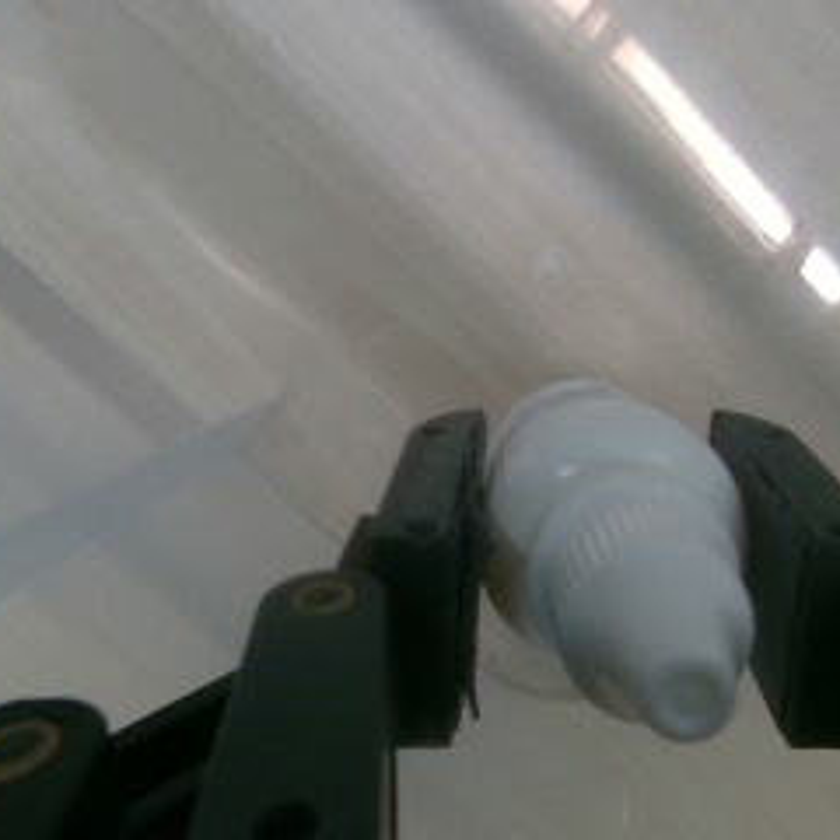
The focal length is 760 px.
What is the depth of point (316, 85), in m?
0.133
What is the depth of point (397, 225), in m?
0.138
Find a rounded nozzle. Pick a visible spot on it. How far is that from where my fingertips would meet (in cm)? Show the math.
Where the fingertips would meet: pixel (583, 464), depth: about 11.2 cm
Rounded nozzle: pixel (621, 579), depth: about 6.9 cm
Forward = object depth - fingertip depth = 6.9 - 11.2 = -4.3 cm
Right of the fingertips: about 0.0 cm
Down from the fingertips: about 0.8 cm
Straight-line distance = sqrt(forward^2 + right^2 + down^2) = sqrt((-4.3)^2 + 0.0^2 + 0.8^2) = 4.4 cm
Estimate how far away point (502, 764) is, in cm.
16.4
